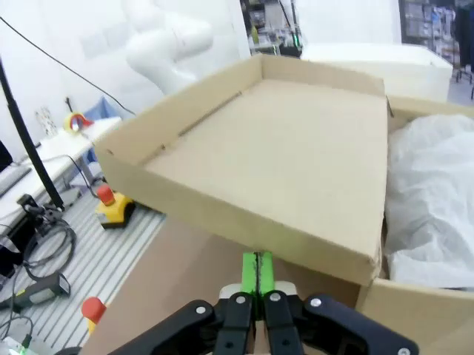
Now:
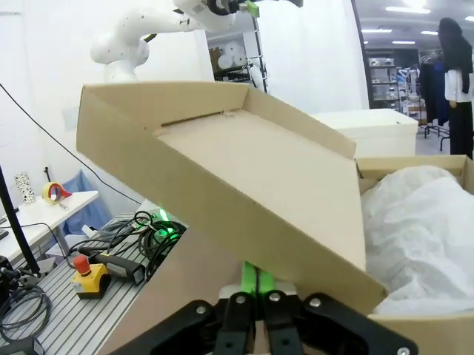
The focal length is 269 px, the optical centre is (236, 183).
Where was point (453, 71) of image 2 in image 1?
out of view
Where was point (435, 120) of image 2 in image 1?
[468, 66]
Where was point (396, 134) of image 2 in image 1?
[430, 76]
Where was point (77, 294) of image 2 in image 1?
[101, 225]
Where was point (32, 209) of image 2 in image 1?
[54, 142]
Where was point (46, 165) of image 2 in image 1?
[67, 95]
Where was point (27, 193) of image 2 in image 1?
[48, 126]
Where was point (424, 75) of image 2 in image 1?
[460, 19]
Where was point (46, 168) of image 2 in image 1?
[67, 98]
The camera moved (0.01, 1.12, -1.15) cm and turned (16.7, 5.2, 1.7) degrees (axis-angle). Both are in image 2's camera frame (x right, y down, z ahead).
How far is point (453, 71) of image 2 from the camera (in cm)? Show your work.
In image 1: out of view, so can't triangulate
Depth ≈ 196.3 cm
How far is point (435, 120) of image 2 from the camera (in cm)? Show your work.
In image 1: (468, 66)
Lens distortion: too large to triangulate
Depth ≈ 350.1 cm
